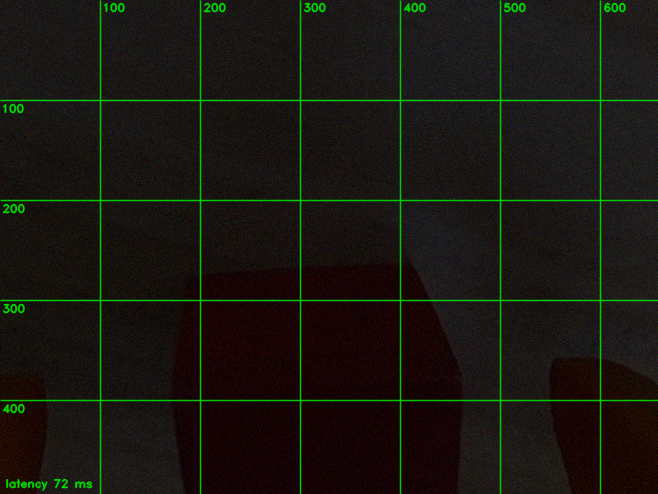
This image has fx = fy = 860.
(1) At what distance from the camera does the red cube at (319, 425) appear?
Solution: Approximately 112 mm.
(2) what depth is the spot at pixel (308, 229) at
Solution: Approximately 149 mm.
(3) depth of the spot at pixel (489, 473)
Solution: Approximately 171 mm.
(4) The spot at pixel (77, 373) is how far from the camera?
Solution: Approximately 155 mm.
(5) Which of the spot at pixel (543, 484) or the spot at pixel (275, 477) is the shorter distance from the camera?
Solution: The spot at pixel (275, 477).
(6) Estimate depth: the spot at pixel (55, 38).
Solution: Approximately 133 mm.
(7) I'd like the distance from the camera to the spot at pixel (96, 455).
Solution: Approximately 162 mm.
